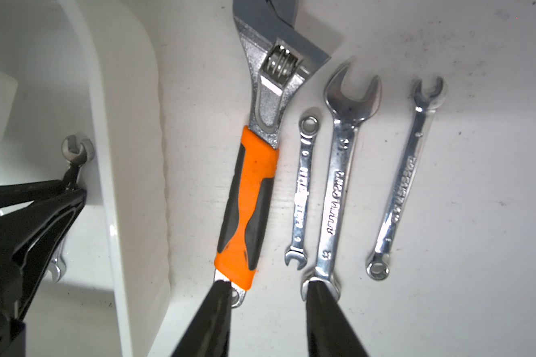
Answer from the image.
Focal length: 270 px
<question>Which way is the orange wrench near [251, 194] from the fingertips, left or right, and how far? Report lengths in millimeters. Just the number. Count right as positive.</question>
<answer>-7</answer>
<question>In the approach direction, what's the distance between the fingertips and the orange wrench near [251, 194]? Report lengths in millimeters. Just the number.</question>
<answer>63</answer>
